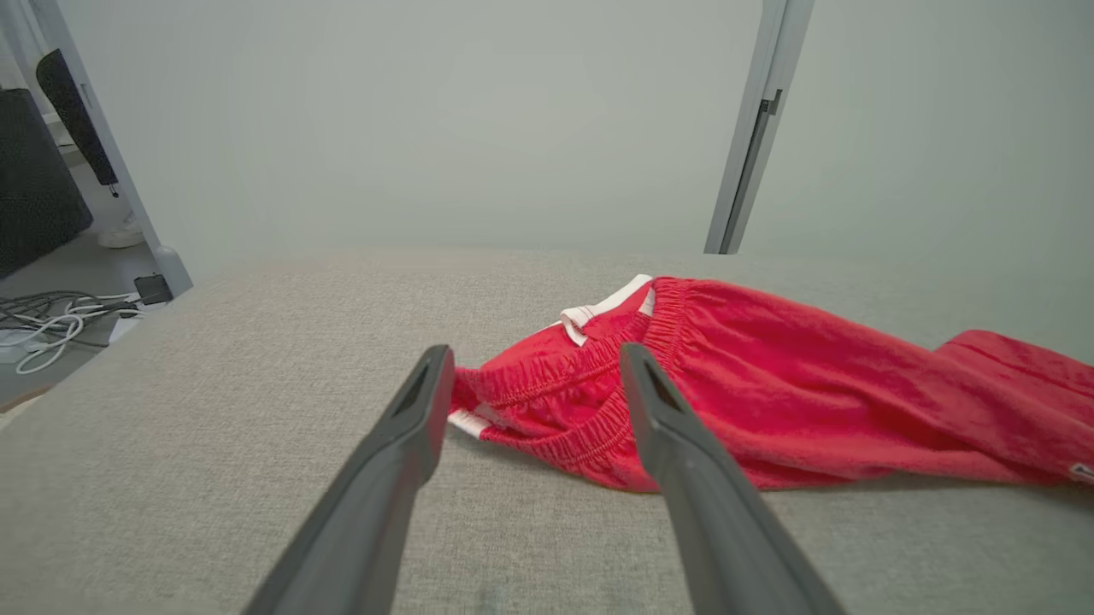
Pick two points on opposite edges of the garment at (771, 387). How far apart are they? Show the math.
True size ≈ 9.9 cm
Endpoints: (771, 295), (771, 488)
Apparent size = 488 - 295 = 193 px
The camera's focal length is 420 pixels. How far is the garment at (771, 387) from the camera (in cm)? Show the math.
Depth = focal length × true size / apparent size = 420 × 9.9 / 193 = 21.5 cm
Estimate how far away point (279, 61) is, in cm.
57.5
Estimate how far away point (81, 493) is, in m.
0.19
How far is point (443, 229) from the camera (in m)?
0.72
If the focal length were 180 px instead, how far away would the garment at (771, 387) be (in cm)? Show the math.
Depth = focal length × true size / apparent size = 180 × 9.9 / 193 = 9.2 cm
